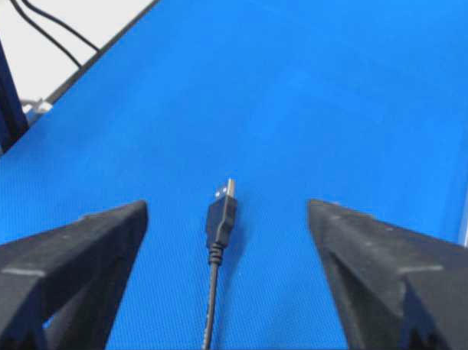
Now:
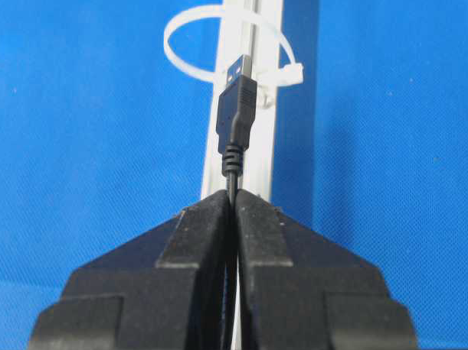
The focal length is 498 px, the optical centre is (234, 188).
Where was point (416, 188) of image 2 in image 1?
out of view
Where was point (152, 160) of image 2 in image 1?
out of view
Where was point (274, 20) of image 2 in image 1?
out of view
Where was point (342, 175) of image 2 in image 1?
out of view
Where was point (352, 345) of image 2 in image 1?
on the gripper
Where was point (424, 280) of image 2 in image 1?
out of view
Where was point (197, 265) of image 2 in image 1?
on the gripper
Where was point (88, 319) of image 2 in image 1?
on the gripper
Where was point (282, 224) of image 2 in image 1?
on the gripper
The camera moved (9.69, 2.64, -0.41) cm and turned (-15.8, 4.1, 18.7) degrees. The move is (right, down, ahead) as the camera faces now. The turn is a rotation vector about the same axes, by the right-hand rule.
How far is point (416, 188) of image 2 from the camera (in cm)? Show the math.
Match in image 1: out of view, so can't triangulate
Estimated depth ≈ 23.7 cm
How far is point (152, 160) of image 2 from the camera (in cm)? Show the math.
Match in image 1: out of view, so can't triangulate
Estimated depth ≈ 23.6 cm
